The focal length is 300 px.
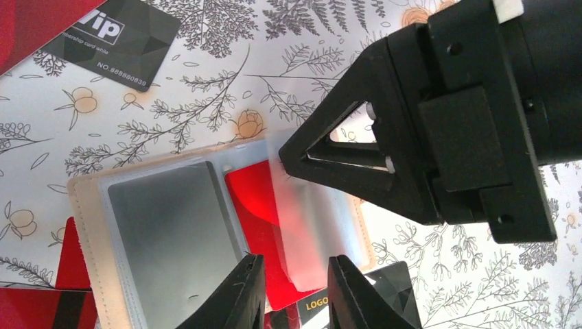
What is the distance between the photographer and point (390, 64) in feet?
0.303

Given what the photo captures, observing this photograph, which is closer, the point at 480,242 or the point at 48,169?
the point at 48,169

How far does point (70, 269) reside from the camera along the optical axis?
0.150 m

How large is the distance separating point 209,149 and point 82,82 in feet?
0.258

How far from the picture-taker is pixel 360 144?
0.162 m

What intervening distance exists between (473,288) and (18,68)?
1.080ft

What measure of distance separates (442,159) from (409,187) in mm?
20

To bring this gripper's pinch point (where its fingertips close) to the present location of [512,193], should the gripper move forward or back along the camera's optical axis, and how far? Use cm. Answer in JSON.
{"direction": "back", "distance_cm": 1.7}

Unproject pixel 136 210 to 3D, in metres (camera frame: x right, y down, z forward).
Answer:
(-0.079, 0.024, 0.151)

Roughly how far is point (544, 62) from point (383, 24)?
18.0 centimetres

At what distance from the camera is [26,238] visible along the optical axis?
14.7 cm

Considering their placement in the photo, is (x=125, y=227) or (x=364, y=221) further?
(x=364, y=221)

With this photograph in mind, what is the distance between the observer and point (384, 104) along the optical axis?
3.86 inches

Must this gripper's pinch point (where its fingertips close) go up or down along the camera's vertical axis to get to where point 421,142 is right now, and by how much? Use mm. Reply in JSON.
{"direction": "up", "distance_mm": 41}

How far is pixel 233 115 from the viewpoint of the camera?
0.189 meters

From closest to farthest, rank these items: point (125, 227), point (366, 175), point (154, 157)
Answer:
point (366, 175) < point (125, 227) < point (154, 157)

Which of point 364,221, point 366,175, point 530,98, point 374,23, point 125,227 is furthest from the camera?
point 374,23

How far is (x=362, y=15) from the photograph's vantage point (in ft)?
0.762

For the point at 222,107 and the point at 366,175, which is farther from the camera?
the point at 222,107

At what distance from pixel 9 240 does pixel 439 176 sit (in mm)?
196

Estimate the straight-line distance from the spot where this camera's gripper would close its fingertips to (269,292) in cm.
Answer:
8.8

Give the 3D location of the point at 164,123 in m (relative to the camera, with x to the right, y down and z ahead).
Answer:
(-0.076, -0.024, 0.175)

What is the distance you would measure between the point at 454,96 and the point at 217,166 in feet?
0.428

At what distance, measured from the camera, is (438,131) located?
0.084 meters

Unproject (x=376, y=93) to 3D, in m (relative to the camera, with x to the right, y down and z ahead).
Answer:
(0.028, -0.023, 0.099)

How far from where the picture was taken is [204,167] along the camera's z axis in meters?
0.169

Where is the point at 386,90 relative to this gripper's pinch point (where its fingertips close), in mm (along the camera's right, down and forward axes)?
(29, -58, 0)
